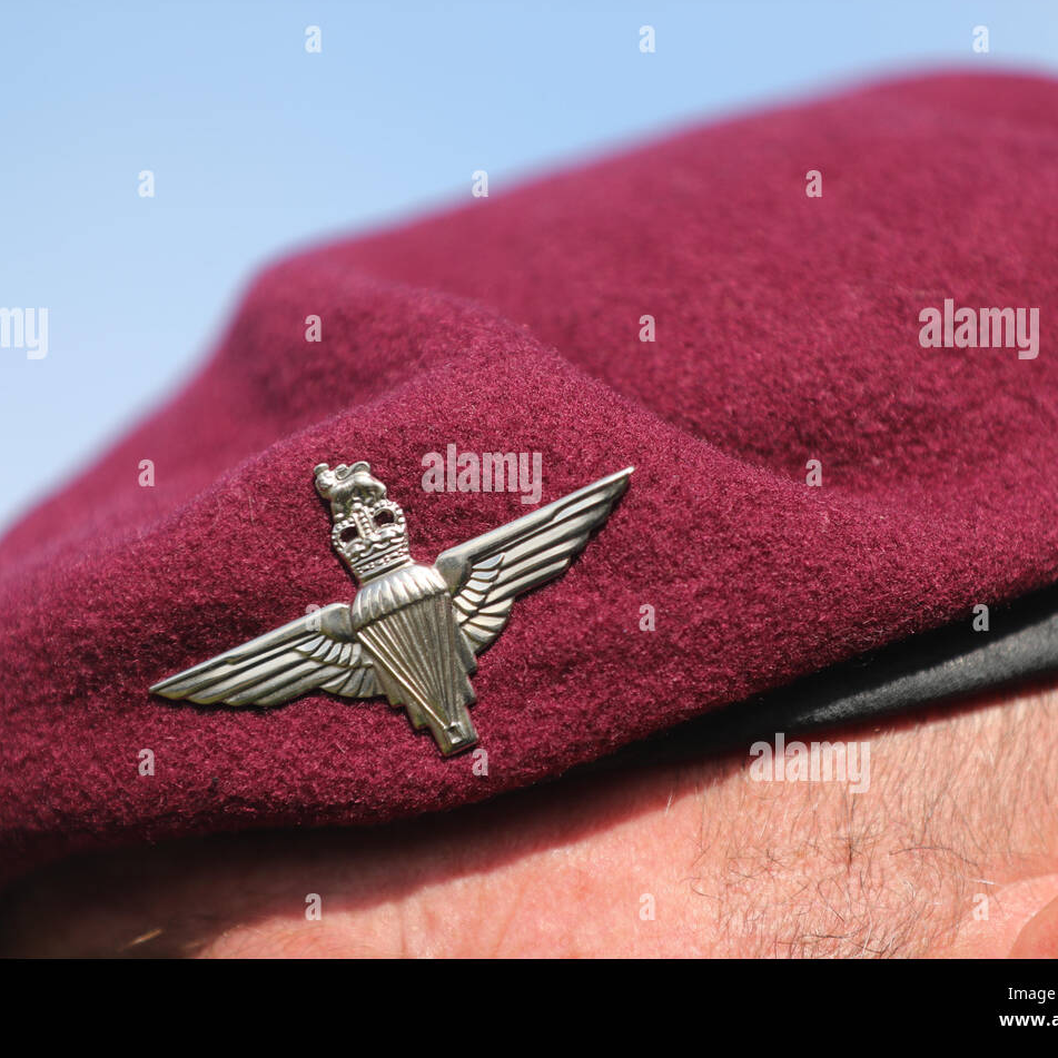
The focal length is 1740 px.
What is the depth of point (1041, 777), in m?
0.258
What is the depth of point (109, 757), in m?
0.247
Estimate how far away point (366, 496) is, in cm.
24.1
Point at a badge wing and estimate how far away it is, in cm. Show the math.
Pixel: (280, 664)
Endpoints: (150, 691), (365, 650)
Size in pixels = sqrt((365 - 150)^2 + (691 - 650)^2) = 219 px
Actual size ≈ 3.0 cm
Depth = focal length * actual size / size in pixels = 1740 * 3.0 / 219 = 23.8 cm
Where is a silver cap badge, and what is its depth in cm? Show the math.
Pixel: (403, 610)
Endpoints: (155, 692), (624, 493)
Size in pixels = sqrt((624 - 155)^2 + (692 - 493)^2) = 509 px
Actual size ≈ 7.1 cm
Depth = focal length * actual size / size in pixels = 1740 * 7.1 / 509 = 24.3 cm
